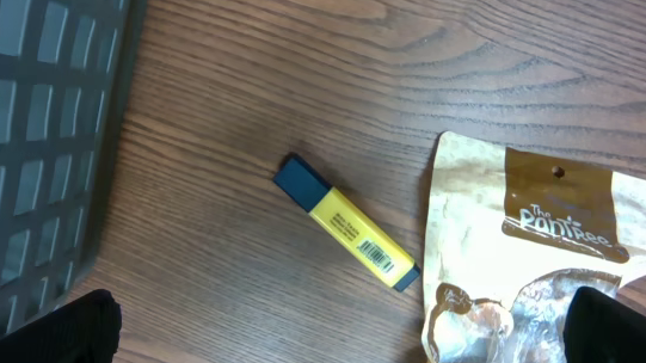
For the spot at (120, 105) and the spot at (42, 16), how much farther from the camera is the first?

10.6 cm

For the spot at (94, 232) and the spot at (44, 111), how much farther from the camera is the first?

9.8 cm

What is the depth value of the spot at (319, 81)?

25.8 cm

Checking: how far is the spot at (469, 151) from my camera right now?

25.0 cm

Estimate depth: the spot at (123, 122).

27.4 cm

Between the spot at (120, 105) and the spot at (319, 81), what's the distance?

13.8 cm

